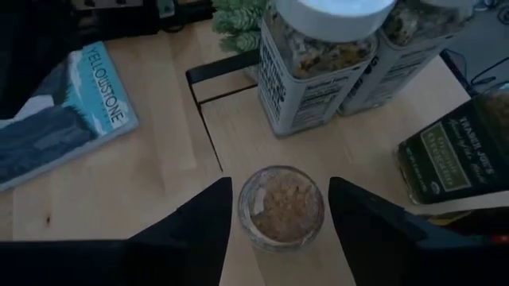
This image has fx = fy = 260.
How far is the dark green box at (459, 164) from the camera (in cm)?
12.8
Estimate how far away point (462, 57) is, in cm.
135.0
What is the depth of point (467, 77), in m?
1.307
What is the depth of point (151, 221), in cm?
29.5
